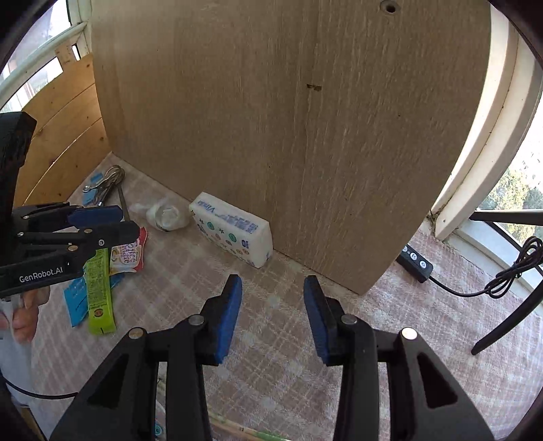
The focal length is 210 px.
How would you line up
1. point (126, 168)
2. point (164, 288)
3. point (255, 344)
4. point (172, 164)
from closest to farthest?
point (255, 344) < point (164, 288) < point (172, 164) < point (126, 168)

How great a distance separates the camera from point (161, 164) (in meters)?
0.235

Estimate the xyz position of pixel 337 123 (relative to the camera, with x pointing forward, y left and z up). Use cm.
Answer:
(9.6, -3.4, 5.3)

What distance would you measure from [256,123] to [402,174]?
0.093 m

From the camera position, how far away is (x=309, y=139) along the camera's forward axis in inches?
4.39

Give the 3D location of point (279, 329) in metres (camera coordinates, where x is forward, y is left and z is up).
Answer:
(0.163, -0.006, -0.088)

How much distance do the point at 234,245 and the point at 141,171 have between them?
0.815 feet

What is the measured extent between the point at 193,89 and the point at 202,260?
0.527ft

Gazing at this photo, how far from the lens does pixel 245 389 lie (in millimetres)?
134

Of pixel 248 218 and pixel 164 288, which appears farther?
pixel 164 288

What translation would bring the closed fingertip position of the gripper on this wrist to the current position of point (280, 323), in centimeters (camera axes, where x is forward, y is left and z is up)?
(3.7, -0.6, -4.7)

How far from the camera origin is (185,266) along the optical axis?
0.201 metres

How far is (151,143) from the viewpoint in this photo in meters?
0.218

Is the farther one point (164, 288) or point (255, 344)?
point (164, 288)

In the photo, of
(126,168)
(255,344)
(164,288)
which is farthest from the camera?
(126,168)

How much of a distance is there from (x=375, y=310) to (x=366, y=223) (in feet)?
0.308

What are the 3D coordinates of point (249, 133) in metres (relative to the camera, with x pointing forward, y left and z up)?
(0.132, 0.016, 0.063)

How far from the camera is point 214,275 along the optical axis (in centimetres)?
19.4

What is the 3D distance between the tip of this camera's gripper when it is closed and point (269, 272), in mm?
64

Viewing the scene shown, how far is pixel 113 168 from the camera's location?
0.275 metres

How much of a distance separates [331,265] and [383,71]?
0.146m

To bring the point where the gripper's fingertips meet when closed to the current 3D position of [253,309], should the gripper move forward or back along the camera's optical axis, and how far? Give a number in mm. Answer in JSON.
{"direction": "forward", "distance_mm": 45}

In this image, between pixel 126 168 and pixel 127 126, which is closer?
pixel 127 126

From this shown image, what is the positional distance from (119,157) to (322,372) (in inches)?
19.40

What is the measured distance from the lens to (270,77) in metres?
0.097

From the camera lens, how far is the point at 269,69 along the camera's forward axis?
3.69 inches

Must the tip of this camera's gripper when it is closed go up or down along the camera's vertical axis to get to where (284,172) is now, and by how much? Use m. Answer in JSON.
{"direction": "up", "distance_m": 0.072}
